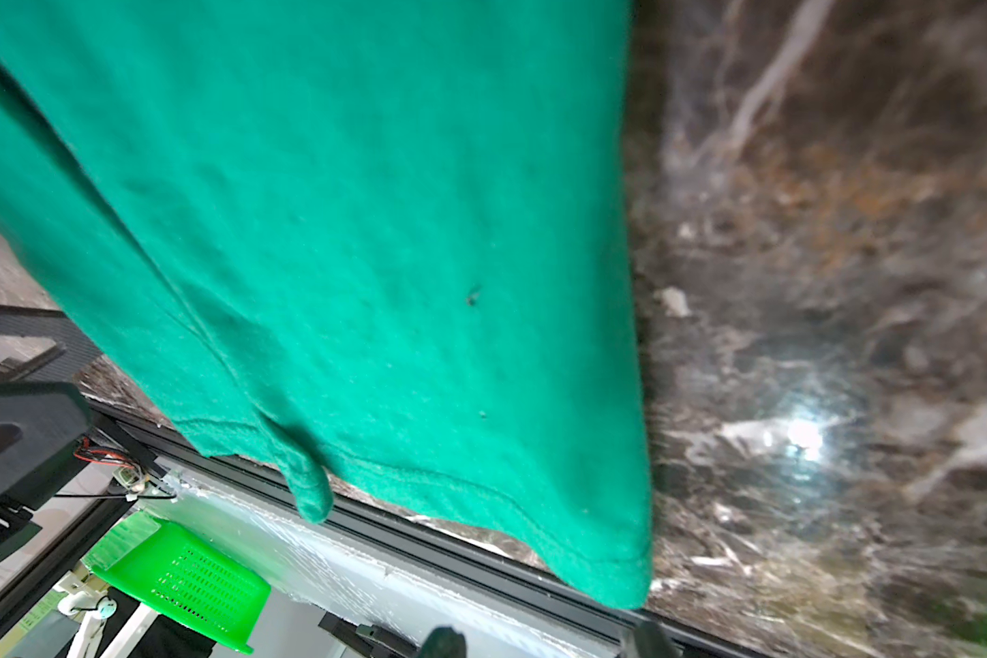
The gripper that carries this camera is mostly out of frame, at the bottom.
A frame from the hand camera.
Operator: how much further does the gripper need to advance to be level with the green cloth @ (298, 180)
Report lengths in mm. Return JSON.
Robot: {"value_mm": 15}
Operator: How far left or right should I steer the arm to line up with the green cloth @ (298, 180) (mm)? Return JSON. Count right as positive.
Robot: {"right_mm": -39}
